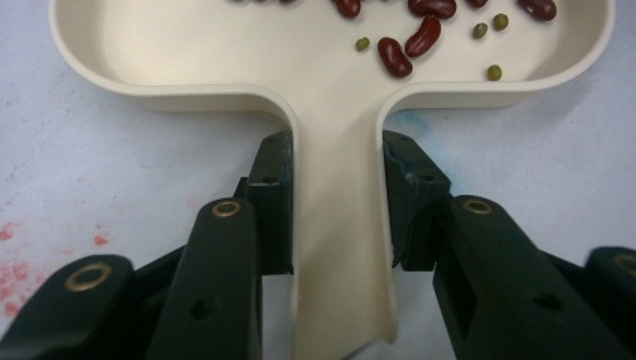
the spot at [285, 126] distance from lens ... 105 mm
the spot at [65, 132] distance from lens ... 116 mm
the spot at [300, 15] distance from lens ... 115 mm
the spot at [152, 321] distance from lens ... 60 mm
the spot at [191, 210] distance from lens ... 110 mm
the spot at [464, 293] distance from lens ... 65 mm
